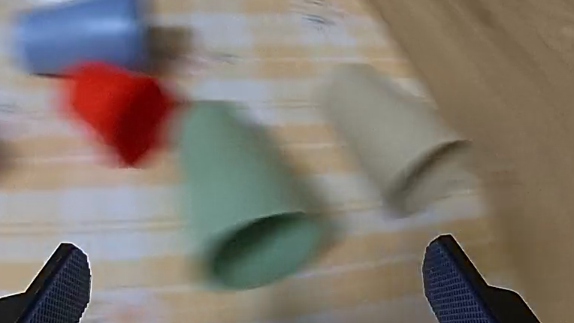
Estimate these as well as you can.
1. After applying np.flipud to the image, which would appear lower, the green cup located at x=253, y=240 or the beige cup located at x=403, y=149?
the beige cup
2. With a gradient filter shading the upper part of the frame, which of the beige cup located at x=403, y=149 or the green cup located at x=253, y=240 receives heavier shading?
the beige cup
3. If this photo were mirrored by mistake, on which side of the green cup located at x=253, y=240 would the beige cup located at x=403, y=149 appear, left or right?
left
